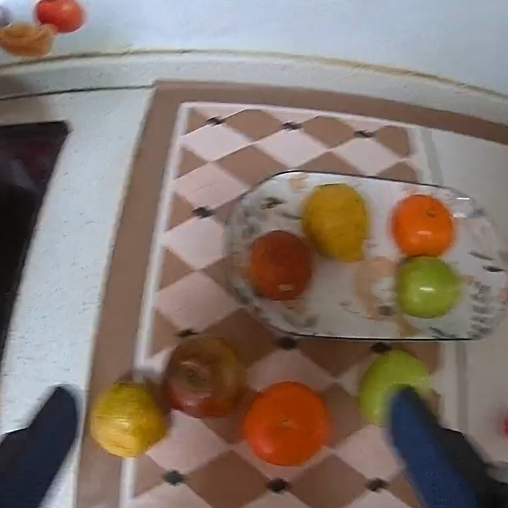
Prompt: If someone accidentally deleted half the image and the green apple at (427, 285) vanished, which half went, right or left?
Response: right

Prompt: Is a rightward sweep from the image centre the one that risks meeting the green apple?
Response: yes

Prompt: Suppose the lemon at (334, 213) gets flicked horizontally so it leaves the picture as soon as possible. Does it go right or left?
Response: right

